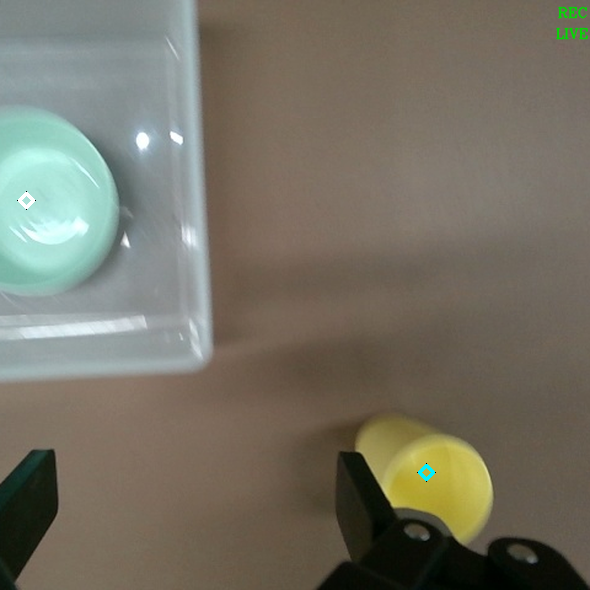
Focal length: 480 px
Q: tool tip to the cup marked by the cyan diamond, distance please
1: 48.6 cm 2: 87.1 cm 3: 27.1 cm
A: 3
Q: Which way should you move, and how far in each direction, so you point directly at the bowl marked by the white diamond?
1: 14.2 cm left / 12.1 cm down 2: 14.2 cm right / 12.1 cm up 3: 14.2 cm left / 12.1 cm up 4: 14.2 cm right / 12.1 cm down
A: 3
